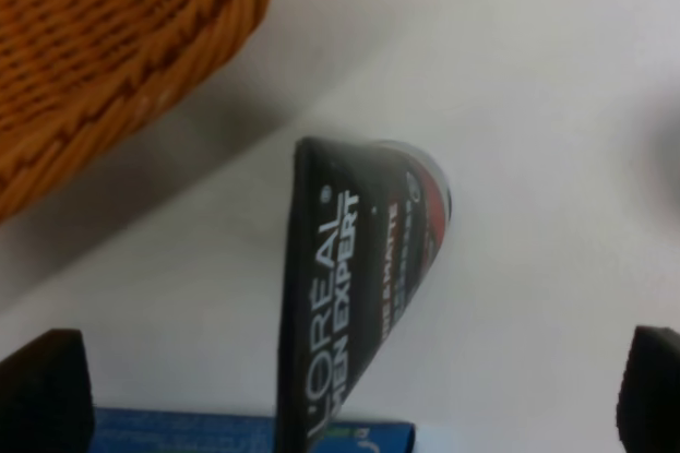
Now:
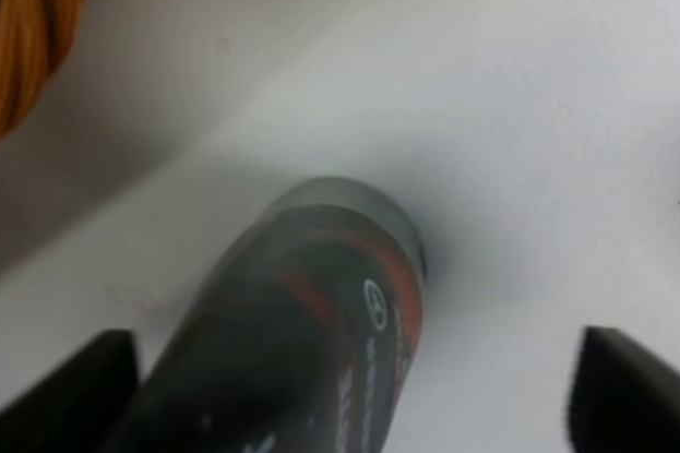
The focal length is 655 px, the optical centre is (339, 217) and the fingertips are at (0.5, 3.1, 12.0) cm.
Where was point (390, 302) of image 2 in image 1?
[422, 194]
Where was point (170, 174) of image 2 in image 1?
[278, 137]
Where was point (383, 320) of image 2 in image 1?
[417, 198]
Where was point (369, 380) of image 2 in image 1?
[407, 225]
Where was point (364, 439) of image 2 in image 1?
[402, 265]
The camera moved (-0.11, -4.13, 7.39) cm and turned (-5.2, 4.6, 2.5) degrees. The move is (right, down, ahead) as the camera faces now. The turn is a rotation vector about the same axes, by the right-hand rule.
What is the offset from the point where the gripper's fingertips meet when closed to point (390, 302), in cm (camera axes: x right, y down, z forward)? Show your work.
In image 1: (422, 194)
Lens distortion: small
Without the rotation = (422, 194) rotated by (5.2, -4.6, -2.5) degrees = (367, 132)
Parallax in y = 132 - 302 = -170 px
Pixels from centre = 132 - 217 = -85 px
Depth = (focal length × move down - pixels from centre × move ahead) / parallax = (655 × (-4.13) - (-85) × 7.39) / (-170) = (-2705.15 - (-628.15)) / (-170) = -2077 / (-170) = 12.2 cm
Right of the camera = (x - centre x) × depth / focal length = (390 - 339) × 12.2 / 655 = 0.9 cm
Down from the camera = (y - centre y) × depth / focal length = (302 - 217) × 12.2 / 655 = 1.6 cm
Offset = (right, down, depth) - fingertips = (0.9, 1.6, 12.2) - (0.5, 3.1, 12.0) = (0.4, -1.5, 0.2) cm
Between the fingers? maybe
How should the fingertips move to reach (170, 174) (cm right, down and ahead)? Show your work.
In image 1: (278, 137)
Lens distortion: small
Without the rotation = (278, 137) rotated by (5.2, -4.6, -2.5) degrees = (218, 79)
Parallax in y = 79 - 174 = -95 px
Pixels from centre = 79 - 217 = -138 px
Depth = (focal length × move down - pixels from centre × move ahead) / parallax = (655 × (-4.13) - (-138) × 7.39) / (-95) = (-2705.15 - (-1019.82)) / (-95) = -1685.33 / (-95) = 17.7 cm
Right of the camera = (x - centre x) × depth / focal length = (170 - 339) × 17.7 / 655 = -4.6 cm
Down from the camera = (y - centre y) × depth / focal length = (174 - 217) × 17.7 / 655 = -1.2 cm
Offset = (right, down, depth) - fingertips = (-4.6, -1.2, 17.7) - (0.5, 3.1, 12.0) = (-5.1, -4.3, 5.7) cm
Between the fingers? no
